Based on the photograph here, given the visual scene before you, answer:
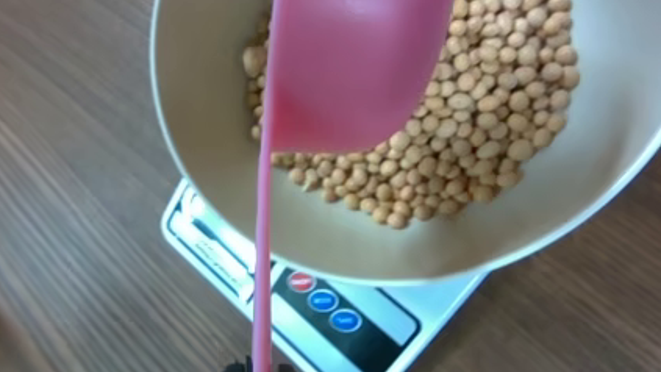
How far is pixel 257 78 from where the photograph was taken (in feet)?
0.74

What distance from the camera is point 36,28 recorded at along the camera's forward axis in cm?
34.3

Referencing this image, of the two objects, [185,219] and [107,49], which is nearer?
[185,219]

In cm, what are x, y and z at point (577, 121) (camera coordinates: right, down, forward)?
(8.4, -2.2, 18.8)

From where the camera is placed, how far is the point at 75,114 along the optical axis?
1.074 feet

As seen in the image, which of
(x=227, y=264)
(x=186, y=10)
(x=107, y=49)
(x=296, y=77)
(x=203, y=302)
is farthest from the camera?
(x=107, y=49)

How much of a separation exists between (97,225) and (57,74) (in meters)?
0.11

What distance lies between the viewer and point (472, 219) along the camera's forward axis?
0.19 m

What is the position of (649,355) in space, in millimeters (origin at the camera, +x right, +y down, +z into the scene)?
(129, 70, 222)

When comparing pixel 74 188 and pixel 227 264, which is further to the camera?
pixel 74 188

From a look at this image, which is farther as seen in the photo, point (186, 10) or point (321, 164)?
point (321, 164)

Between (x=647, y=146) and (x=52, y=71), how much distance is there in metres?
0.35

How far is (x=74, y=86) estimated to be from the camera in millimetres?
329

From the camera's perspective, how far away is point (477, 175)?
0.660 ft

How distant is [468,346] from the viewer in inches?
9.58

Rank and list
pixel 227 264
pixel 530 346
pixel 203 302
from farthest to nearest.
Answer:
pixel 203 302 → pixel 227 264 → pixel 530 346

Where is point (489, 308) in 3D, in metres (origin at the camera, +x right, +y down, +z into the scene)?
(0.072, 0.056, 0.242)

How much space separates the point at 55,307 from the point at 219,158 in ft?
0.71

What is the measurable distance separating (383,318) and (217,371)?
0.366ft

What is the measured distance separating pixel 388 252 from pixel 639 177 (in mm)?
119

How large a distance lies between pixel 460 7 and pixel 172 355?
0.24m

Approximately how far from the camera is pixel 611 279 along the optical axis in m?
0.23

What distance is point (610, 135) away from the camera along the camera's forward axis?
0.16m
